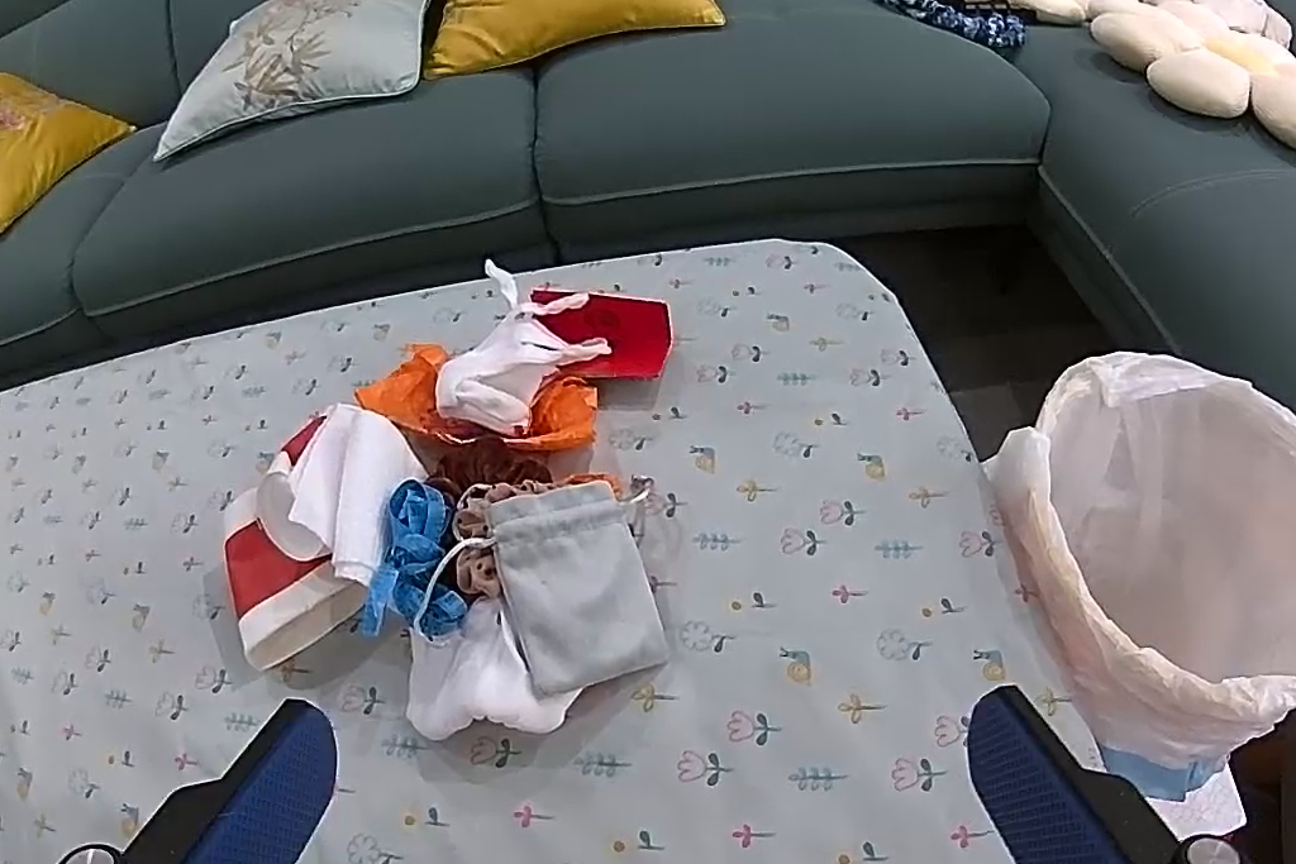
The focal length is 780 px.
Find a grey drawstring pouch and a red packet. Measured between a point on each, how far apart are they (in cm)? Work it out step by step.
Grey drawstring pouch: pixel (581, 586), depth ~ 35.2 cm
Red packet: pixel (619, 339), depth ~ 49.3 cm
Offset in the image plane ~ 13.7 cm
Depth offset = 49.3 - 35.2 = 14.1 cm
Total distance = sqrt(offset in the image plane**2 + depth offset**2) = sqrt(13.7**2 + 14.1**2) = 19.7 cm
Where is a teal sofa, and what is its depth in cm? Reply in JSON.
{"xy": [644, 156], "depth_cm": 88.7}
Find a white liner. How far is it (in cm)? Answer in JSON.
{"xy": [1201, 561], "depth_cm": 47.9}
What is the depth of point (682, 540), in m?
0.41
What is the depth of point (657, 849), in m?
0.31
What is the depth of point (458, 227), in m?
0.92
